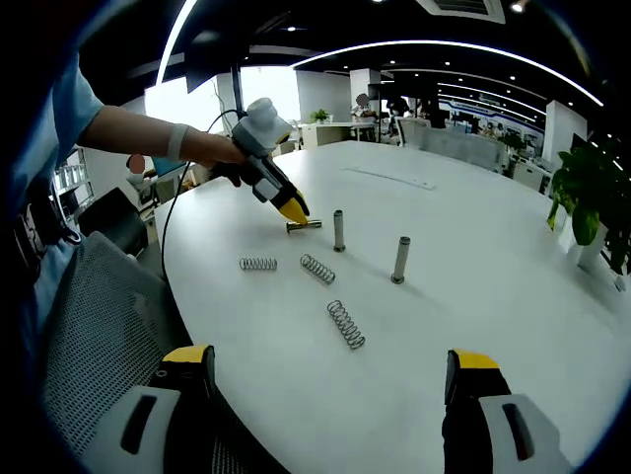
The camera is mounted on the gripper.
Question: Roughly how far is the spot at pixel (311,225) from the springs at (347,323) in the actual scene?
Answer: approximately 0.197 meters

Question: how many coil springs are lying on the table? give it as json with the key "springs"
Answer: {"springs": 3}

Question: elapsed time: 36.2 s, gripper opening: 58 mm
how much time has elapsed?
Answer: 36.2 seconds have elapsed.

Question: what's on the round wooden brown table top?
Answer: the table top is white, not brown wood; it has springs and metal pins on it

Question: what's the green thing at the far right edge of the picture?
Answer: a leafy plant

